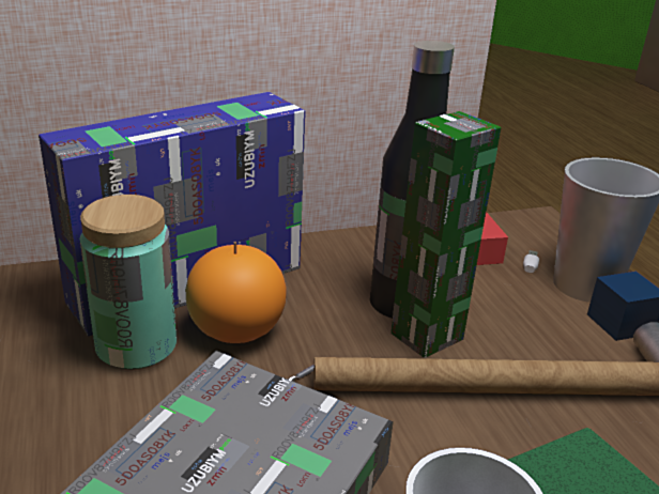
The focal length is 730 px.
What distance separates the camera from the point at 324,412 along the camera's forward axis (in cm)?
48.2

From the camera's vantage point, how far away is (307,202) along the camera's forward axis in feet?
3.298

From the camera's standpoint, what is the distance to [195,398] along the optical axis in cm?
48.6

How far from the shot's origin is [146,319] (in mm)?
542

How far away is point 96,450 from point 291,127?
1.009ft

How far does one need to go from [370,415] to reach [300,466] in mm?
66

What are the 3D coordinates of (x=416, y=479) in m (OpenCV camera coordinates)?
(0.044, 0.117, 0.372)

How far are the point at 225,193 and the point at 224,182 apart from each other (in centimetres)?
1.0

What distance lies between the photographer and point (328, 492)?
1.391ft

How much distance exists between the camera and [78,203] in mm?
543

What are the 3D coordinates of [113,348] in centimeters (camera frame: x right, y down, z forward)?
(-16.5, 7.8, 55.1)

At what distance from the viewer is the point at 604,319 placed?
647 mm

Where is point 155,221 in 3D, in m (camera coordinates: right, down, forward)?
(-0.125, -0.018, 0.519)

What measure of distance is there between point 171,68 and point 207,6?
3.25 inches

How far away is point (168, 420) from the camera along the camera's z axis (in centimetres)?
46.6

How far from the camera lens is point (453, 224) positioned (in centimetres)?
54.6

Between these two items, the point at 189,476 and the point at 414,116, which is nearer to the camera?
the point at 189,476

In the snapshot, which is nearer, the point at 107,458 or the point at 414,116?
the point at 107,458

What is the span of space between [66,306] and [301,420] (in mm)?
276

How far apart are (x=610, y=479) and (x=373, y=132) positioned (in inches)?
24.39
